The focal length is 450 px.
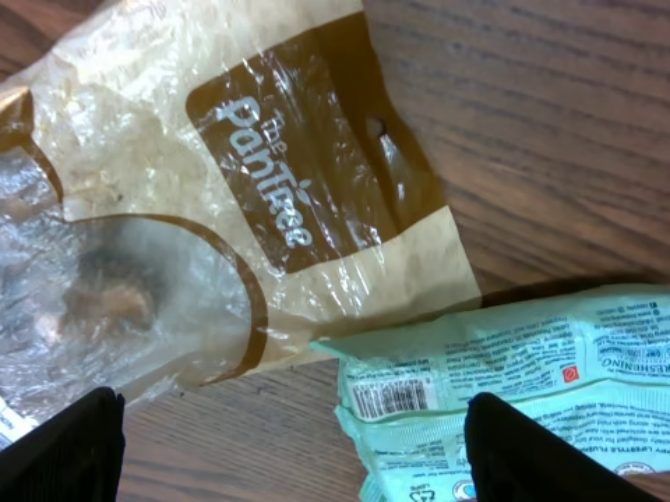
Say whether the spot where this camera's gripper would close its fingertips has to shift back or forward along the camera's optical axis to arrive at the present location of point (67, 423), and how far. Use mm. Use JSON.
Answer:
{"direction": "back", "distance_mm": 22}

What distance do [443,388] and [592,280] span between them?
6.8 cm

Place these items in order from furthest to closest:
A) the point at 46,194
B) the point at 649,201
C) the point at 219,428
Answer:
the point at 219,428, the point at 649,201, the point at 46,194

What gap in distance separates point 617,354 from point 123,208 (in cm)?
16.3

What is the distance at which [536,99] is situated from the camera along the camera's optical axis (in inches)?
5.87

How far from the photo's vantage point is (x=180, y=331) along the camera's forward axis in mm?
157

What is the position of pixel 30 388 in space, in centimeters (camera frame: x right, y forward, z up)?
(-10.4, 14.8, -4.7)

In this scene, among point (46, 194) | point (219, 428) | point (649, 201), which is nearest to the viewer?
point (46, 194)

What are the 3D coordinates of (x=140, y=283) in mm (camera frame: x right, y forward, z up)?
(-67, 150, -11)

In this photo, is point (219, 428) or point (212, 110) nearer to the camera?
point (212, 110)

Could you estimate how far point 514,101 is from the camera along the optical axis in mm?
149

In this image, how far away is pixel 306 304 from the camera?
163 millimetres

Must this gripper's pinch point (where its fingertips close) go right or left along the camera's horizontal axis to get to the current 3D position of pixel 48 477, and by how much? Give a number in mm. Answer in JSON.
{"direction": "left", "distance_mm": 37}

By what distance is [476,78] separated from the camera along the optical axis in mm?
147

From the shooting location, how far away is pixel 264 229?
0.15 m

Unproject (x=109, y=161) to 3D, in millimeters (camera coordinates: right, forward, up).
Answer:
(-71, 137, 28)

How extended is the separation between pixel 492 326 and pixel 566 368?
2.6cm

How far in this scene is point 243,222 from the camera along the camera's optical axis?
0.497 ft

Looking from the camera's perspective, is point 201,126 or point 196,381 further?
point 196,381

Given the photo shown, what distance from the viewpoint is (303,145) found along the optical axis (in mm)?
143

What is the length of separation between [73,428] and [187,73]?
0.10m

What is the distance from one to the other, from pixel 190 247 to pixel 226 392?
7.1cm

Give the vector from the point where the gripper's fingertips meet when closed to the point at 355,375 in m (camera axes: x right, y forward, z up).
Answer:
(0.013, 0.062, -0.008)

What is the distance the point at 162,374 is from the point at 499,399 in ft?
0.39

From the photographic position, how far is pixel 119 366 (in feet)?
0.50

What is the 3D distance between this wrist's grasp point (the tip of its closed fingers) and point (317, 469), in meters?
0.12

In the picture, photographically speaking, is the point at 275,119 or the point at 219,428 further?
the point at 219,428
